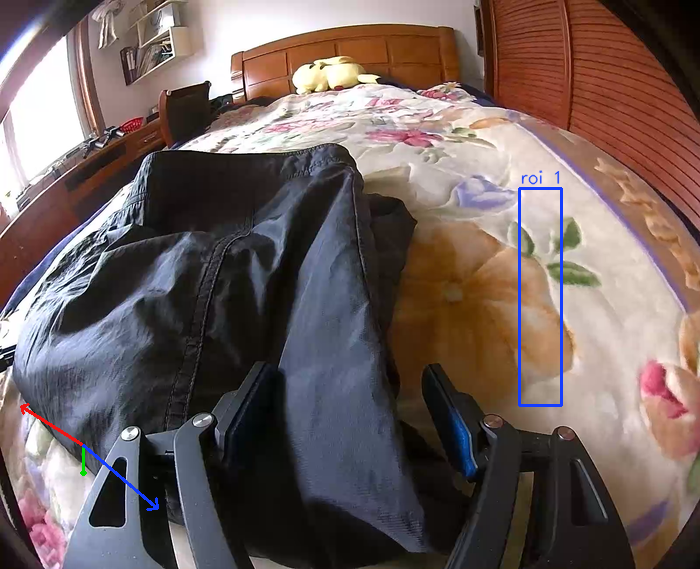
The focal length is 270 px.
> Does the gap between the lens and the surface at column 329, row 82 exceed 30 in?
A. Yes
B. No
A
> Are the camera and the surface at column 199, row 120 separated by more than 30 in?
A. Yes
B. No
A
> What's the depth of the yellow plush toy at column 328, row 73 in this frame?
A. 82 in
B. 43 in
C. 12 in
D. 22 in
B
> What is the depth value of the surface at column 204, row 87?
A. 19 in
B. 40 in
B
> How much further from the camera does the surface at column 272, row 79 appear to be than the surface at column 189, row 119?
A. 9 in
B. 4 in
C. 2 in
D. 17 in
A
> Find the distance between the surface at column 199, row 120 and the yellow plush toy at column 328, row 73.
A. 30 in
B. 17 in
A
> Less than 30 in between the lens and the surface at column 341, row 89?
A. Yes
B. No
B
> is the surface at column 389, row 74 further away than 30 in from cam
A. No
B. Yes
B
